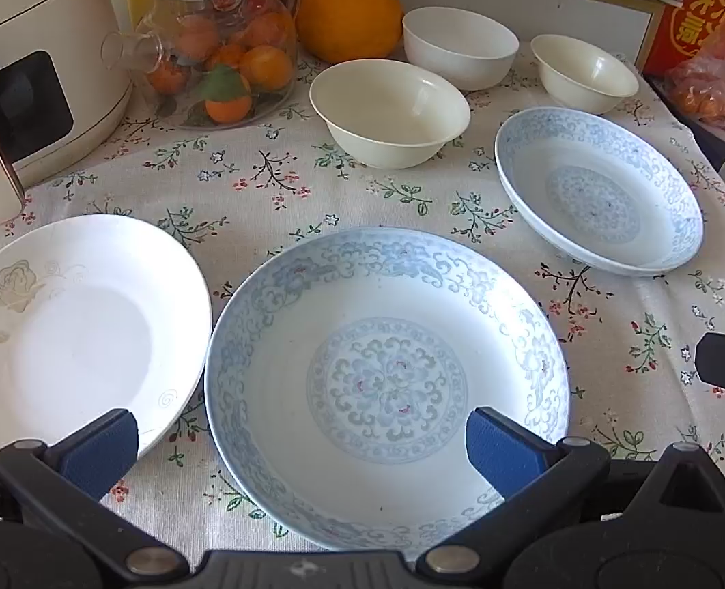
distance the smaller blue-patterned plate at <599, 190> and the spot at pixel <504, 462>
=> 31.1 cm
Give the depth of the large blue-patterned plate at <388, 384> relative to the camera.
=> 25.3 cm
